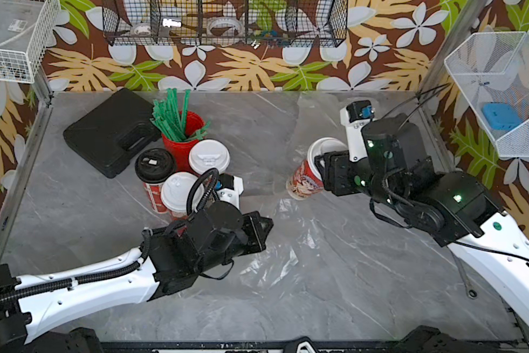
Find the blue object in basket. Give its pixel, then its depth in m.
(500, 114), 0.822 m
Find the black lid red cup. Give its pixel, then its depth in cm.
(153, 164), 84.9 cm
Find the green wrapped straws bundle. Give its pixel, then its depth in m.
(170, 113), 0.962 m
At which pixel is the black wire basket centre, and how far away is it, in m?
(173, 1), 1.011 m
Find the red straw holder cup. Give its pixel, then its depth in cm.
(177, 152), 87.8 cm
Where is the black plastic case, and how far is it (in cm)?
(113, 131), 107.3 cm
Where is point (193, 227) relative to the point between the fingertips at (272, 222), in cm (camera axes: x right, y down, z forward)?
-14.4, -3.2, -18.0
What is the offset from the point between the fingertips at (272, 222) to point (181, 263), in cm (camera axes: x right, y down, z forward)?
-16.1, 2.2, -17.5
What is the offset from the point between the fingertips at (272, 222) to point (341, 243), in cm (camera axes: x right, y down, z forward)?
18.7, 8.7, 16.6
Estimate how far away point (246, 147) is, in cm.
111.8
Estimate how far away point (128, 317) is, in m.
0.827
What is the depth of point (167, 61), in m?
1.188
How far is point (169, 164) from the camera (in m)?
0.849
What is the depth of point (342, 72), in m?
1.213
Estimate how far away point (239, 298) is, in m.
0.752
